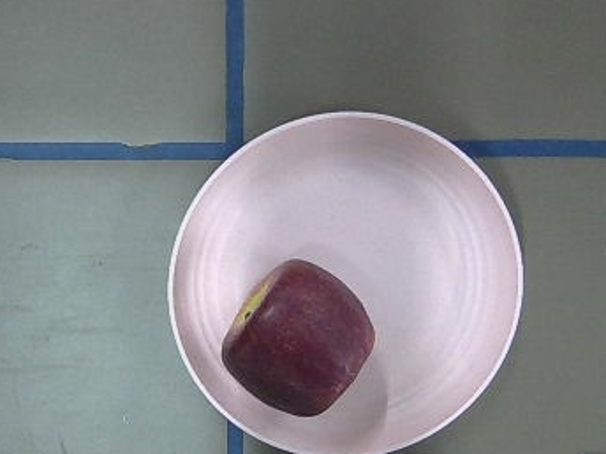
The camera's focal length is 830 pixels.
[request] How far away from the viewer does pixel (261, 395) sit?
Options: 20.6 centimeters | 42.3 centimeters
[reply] 42.3 centimeters
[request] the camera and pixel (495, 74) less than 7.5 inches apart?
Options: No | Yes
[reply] No
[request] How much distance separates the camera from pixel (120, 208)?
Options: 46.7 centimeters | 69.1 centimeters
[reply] 46.7 centimeters
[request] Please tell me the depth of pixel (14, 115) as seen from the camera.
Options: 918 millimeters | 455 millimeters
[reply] 455 millimeters
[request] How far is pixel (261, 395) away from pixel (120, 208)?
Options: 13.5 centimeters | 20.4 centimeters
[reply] 13.5 centimeters
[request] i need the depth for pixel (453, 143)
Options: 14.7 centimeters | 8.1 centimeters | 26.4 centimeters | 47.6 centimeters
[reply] 47.6 centimeters
